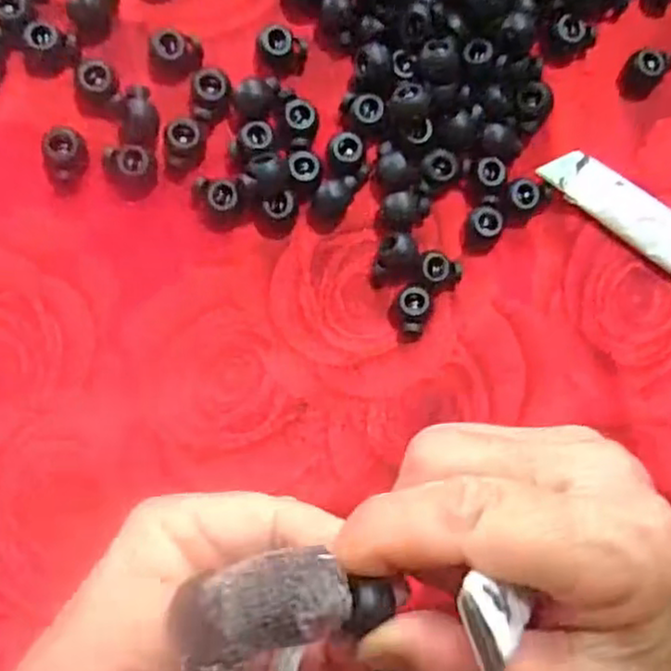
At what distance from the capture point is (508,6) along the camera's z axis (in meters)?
0.280

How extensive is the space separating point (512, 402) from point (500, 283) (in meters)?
0.049

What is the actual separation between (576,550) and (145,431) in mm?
178

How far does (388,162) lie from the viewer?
282 mm

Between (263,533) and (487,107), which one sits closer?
(263,533)

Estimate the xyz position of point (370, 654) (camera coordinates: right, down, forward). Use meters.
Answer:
(0.008, 0.076, 0.162)

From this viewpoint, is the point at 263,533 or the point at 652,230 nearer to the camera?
the point at 263,533

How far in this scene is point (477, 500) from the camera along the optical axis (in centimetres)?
15.6

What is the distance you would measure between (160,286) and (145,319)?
0.046ft

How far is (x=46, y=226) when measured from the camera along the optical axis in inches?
11.11

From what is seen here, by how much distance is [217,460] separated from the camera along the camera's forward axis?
0.893 feet

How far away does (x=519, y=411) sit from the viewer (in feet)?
0.924

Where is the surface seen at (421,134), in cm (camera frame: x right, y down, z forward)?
(3.5, -7.8, 28.6)

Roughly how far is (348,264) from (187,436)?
9.3 cm

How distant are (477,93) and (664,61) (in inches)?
3.11

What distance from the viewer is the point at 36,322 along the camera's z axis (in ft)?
0.910

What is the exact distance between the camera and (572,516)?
0.152 metres

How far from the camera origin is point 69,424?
273mm

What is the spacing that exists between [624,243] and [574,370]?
5.6 centimetres

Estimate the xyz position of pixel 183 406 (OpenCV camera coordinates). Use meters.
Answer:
(-0.058, 0.028, 0.277)
